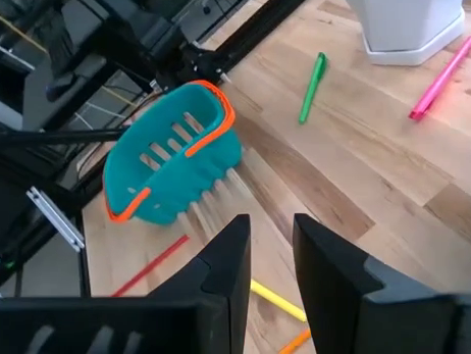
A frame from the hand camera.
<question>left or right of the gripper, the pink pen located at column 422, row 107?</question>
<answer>From what I can see, right.</answer>
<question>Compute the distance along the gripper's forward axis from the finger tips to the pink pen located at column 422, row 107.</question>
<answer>The pink pen located at column 422, row 107: 28.6cm.</answer>
